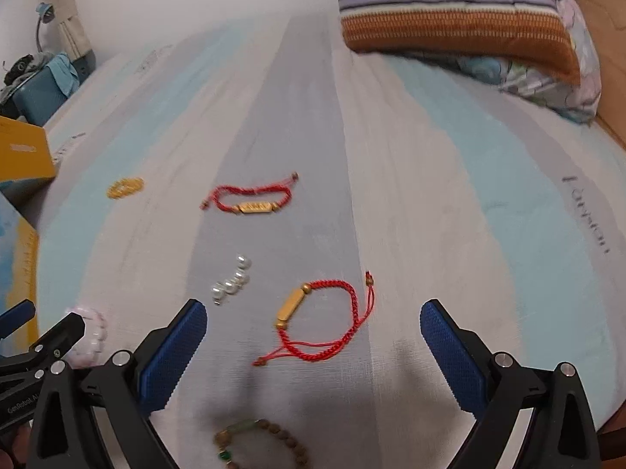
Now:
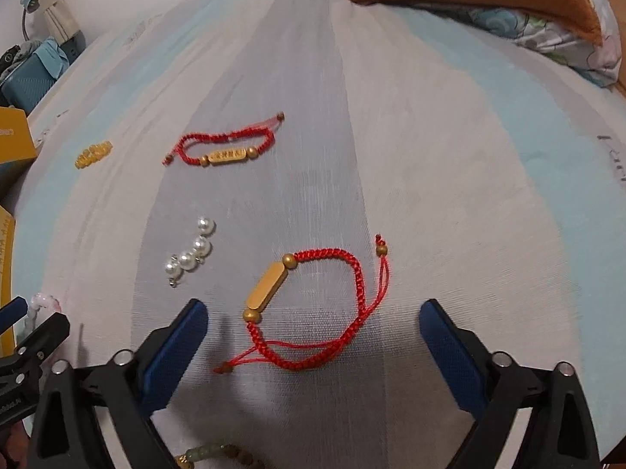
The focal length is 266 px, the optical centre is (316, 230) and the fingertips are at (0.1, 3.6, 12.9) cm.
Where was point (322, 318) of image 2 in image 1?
[329, 326]
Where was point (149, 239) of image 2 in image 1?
[194, 268]
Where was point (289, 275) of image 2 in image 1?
[306, 297]
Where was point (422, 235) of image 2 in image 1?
[398, 272]
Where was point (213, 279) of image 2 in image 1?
[251, 300]
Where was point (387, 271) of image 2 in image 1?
[373, 296]
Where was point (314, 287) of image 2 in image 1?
[324, 306]
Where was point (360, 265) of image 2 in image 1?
[355, 292]
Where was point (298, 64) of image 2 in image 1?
[306, 123]
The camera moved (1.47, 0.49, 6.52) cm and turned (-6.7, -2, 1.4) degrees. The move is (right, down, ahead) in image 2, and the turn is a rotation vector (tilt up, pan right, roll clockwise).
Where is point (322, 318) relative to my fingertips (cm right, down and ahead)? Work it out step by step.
Same point in image 1: (329, 326)
Lens distortion: too large to triangulate
Estimated depth ≈ 12.6 cm
Right of the camera ≈ 0.3 cm
Down from the camera ≈ 4.4 cm
From the fingertips = (right, down, depth) − fingertips = (0.3, 4.4, 12.6) − (0.1, 3.6, 12.9) = (0.2, 0.8, -0.3) cm
Would closing now pinch that exact spot? yes
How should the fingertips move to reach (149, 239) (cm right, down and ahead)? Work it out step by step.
Same point in image 1: (194, 268)
Lens distortion: too large to triangulate
Estimated depth ≈ 15.6 cm
Right of the camera ≈ -11.4 cm
Down from the camera ≈ 0.6 cm
From the fingertips = (right, down, depth) − fingertips = (-11.4, 0.6, 15.6) − (0.1, 3.6, 12.9) = (-11.5, -3.0, 2.7) cm
Would closing now pinch that exact spot? no
